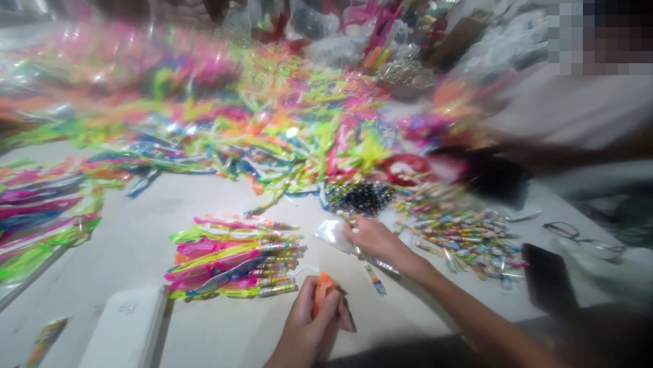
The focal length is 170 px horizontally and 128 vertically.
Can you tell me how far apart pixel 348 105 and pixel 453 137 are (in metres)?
0.427

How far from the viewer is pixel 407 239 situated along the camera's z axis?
0.396 metres

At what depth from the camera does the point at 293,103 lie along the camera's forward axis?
68.8cm

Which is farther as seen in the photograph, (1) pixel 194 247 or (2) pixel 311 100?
(2) pixel 311 100

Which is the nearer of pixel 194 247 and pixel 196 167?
pixel 194 247

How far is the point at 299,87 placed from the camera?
0.854 metres

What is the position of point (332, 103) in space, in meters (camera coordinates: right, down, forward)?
(0.024, -0.437, 0.691)

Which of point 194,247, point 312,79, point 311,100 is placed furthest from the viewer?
point 312,79

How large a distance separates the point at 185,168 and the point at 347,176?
0.424m

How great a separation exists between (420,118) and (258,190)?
691mm

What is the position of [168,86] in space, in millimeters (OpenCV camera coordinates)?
(-565, -462, 550)

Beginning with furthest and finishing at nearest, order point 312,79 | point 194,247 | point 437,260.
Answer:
point 312,79, point 437,260, point 194,247

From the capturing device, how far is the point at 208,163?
0.422 meters

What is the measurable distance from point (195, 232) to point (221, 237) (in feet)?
0.181

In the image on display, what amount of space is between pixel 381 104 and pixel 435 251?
72.9 cm

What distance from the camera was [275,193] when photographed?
0.399 m

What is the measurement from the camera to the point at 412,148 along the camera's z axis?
657mm

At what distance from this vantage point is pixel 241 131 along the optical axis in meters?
0.501

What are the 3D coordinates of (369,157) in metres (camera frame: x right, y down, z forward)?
(0.116, -0.096, 0.473)

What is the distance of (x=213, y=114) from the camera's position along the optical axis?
0.530 metres

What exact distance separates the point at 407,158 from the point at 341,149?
0.252m

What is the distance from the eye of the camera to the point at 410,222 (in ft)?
1.391
